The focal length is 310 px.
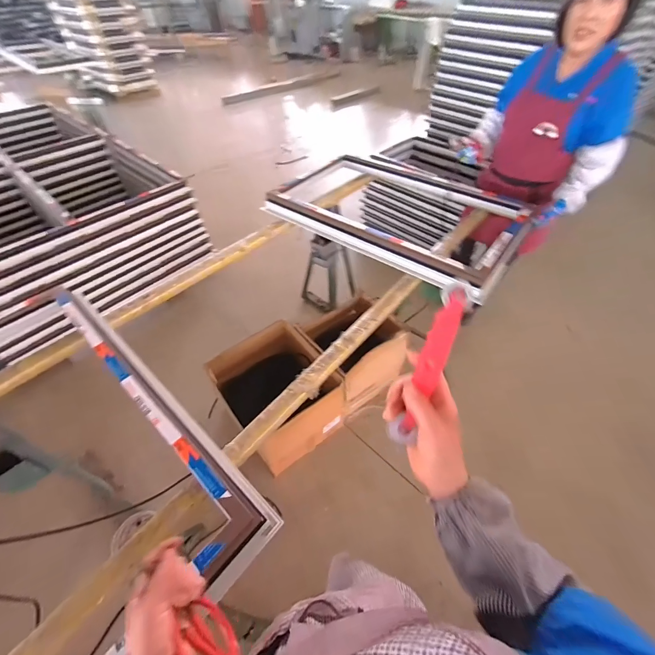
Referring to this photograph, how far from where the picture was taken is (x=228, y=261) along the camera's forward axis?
49.47 inches

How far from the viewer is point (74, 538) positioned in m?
1.258

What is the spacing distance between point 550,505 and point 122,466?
2.227 meters

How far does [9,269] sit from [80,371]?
0.650m

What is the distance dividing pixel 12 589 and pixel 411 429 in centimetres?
158.1

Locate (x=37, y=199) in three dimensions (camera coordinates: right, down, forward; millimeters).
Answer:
(-1863, -825, 1997)

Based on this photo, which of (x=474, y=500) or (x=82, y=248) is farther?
(x=82, y=248)

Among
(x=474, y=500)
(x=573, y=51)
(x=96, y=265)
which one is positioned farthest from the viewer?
(x=96, y=265)

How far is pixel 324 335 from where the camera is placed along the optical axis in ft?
5.918

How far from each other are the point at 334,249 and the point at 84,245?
1.475 metres

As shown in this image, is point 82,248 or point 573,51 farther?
point 82,248

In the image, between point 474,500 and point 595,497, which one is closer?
point 474,500

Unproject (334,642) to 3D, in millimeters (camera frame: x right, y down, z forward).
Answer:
(8, 320, 315)

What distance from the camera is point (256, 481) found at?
160.2cm

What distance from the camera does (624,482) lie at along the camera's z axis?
1.190m

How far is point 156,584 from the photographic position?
347 millimetres

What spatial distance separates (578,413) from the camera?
1.244 metres

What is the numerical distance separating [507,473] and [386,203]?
1.956 m

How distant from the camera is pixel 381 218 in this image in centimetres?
269.1

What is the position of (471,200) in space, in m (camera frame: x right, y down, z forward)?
(0.682, -0.602, 1.475)

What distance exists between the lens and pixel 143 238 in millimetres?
2001

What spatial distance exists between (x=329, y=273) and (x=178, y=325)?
1.308 metres

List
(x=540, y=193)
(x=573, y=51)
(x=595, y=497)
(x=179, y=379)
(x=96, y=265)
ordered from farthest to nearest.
(x=179, y=379) → (x=96, y=265) → (x=540, y=193) → (x=595, y=497) → (x=573, y=51)
